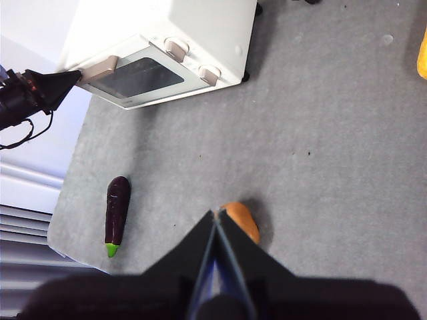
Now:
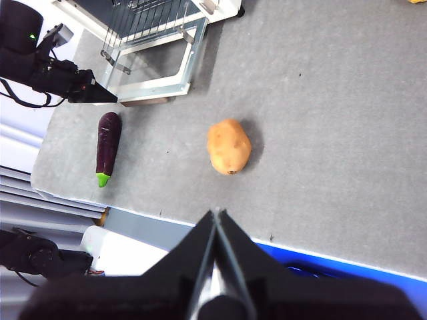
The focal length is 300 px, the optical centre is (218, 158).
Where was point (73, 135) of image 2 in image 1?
[85, 193]
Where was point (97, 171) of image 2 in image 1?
[106, 240]
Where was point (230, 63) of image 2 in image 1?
[236, 131]
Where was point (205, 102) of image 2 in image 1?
[211, 173]
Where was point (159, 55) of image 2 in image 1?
[166, 117]
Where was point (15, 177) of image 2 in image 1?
[38, 218]
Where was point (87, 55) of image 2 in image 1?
[99, 110]
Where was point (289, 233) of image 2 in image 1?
out of view
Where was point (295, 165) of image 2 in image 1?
[308, 261]
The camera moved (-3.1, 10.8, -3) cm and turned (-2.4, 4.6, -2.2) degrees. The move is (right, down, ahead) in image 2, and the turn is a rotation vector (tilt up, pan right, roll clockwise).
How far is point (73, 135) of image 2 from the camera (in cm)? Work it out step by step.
Match in image 1: (85, 193)
Lens distortion: small
With the camera's turn undone = (85, 193) rotated by (2.4, -4.6, 2.2) degrees = (55, 176)
Shift in y = 176 - 135 = 41 px
Pixels from centre = 176 - 158 = 18 px
Depth = (focal length · move down - pixels from centre · move ahead) / shift = (300 · 10.8 - 18 · (-3)) / 41 = (3240 - (-54)) / 41 = 3294 / 41 = 80.3 cm
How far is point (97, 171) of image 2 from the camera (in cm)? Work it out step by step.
Match in image 1: (106, 240)
Lens distortion: small
With the camera's turn undone = (106, 240) rotated by (2.4, -4.6, 2.2) degrees = (76, 224)
Shift in y = 224 - 171 = 53 px
Pixels from centre = 224 - 158 = 66 px
Depth = (focal length · move down - pixels from centre · move ahead) / shift = (300 · 10.8 - 66 · (-3)) / 53 = (3240 - (-198)) / 53 = 3438 / 53 = 64.9 cm
